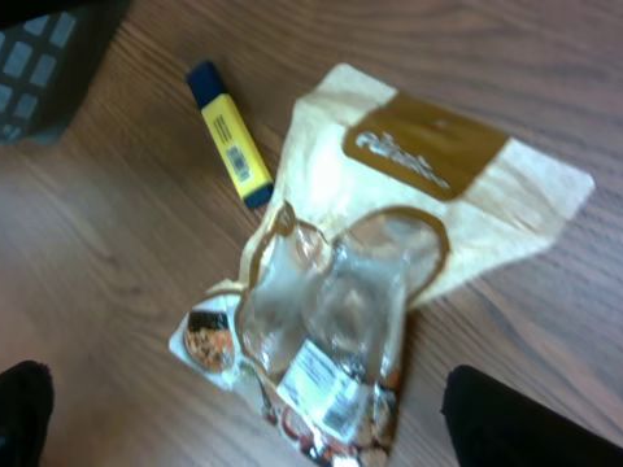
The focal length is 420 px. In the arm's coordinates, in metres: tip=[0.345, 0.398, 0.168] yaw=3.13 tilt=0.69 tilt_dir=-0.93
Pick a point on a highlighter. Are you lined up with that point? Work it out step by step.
Highlighter: pixel (247, 169)
Going straight down, the gripper lands at: (377, 321)
Gap right in the image ~ -0.085 m
Gap up in the image ~ 0.096 m
Image right, in the arm's axes = (cos(yaw), sin(yaw)) = (cos(3.13), sin(3.13)) = (-1.000, 0.012)
Image up, in the arm's axes = (-sin(yaw), cos(yaw)) = (-0.012, -1.000)
Move = gap right * image right + gap up * image up = -0.085 * (-1.000, 0.012) + 0.096 * (-0.012, -1.000) = (0.084, -0.097) m
Target = tip + move = (0.345, 0.398) + (0.084, -0.097) = (0.429, 0.301) m
Distance to move = sqrt(0.084**2 + (-0.097)**2) = 0.128 m
Lined up (within 0.02 m)? 0.128 >= 0.02, so no
